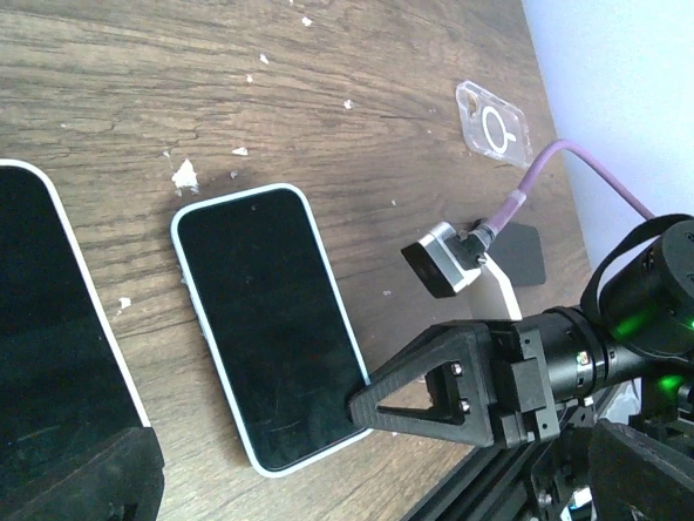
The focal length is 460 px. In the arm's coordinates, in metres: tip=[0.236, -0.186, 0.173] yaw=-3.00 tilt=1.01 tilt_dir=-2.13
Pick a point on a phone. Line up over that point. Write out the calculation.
Phone: at (253, 261)
Where the gripper would land: (116, 431)
Offset right in the image ≈ 0.051 m
Offset up in the image ≈ 0.087 m
Image right, in the arm's axes = (cos(yaw), sin(yaw)) = (cos(-3.00), sin(-3.00)) = (-0.990, -0.141)
Image up, in the arm's axes = (-sin(yaw), cos(yaw)) = (0.141, -0.990)
Move = offset right · image right + offset up · image up = 0.051 · (-0.990, -0.141) + 0.087 · (0.141, -0.990) = (-0.038, -0.093) m
Target = tip + move = (0.236, -0.186) + (-0.038, -0.093) = (0.198, -0.279) m
Length of the move = √((-0.038)² + (-0.093)²) = 0.100 m
Lined up before moving (within 0.02 m)? 0.100 ≥ 0.02, so no
